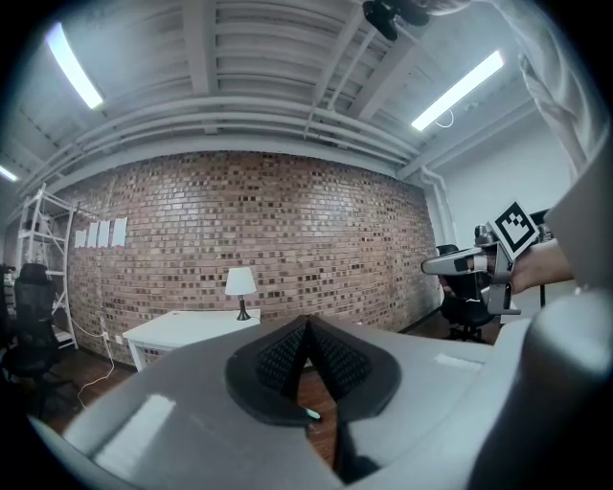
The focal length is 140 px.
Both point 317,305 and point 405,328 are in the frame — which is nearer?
point 317,305

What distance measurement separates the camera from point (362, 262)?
5.181ft

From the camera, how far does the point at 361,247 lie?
161.0 centimetres

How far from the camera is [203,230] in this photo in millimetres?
1149

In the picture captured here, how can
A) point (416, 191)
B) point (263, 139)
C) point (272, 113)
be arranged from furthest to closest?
point (416, 191)
point (263, 139)
point (272, 113)

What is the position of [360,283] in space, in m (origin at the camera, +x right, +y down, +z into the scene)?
(0.612, 0.444, 1.526)

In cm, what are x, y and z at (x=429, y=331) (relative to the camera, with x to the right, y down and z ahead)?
(174.2, 123.5, 147.4)

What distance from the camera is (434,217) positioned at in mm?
2242

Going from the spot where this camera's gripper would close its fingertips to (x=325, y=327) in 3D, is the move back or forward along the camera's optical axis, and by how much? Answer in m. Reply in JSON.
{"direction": "back", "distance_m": 0.024}

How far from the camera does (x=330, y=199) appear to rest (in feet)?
5.233

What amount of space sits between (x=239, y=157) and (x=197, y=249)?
1.057 meters

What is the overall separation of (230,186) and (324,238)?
1.093 meters

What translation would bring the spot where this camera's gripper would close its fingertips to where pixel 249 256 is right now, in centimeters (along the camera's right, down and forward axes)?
(-51.1, 5.2, 112.8)

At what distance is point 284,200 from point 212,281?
1.030 m

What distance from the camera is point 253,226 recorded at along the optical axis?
1.292m

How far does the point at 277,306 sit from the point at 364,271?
1.020 m

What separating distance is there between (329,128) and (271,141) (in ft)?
2.305

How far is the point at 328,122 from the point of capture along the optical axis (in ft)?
4.671

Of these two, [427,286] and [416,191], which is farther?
[416,191]

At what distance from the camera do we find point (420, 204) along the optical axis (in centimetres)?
221.0

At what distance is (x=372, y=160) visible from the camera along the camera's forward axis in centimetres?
196.7

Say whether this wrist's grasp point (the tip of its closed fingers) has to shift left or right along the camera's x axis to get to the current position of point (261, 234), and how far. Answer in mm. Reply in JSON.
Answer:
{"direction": "left", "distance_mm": 423}

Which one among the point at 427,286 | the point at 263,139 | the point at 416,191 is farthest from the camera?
the point at 416,191

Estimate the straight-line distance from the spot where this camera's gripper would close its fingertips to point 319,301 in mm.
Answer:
1353

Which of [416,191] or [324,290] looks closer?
[324,290]

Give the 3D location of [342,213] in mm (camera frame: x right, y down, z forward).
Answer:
(419, -349, 1608)

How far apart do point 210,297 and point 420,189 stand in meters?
3.680
